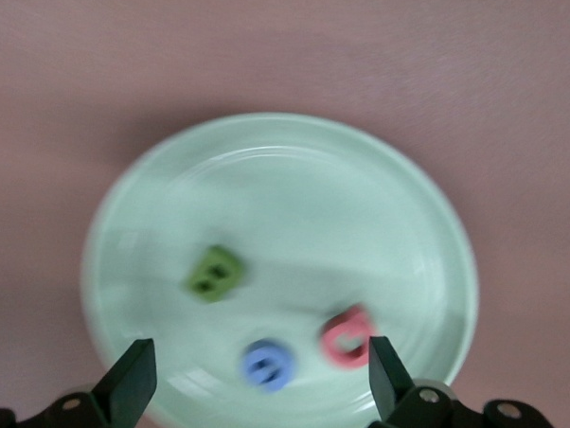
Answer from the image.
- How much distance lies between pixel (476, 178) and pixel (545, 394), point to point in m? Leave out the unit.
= 0.139
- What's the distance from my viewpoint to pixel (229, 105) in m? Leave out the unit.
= 0.186
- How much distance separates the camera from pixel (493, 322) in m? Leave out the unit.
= 0.205
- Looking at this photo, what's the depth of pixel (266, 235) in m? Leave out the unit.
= 0.200
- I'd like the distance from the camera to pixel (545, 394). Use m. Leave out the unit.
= 0.214
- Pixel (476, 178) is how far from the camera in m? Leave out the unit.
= 0.185
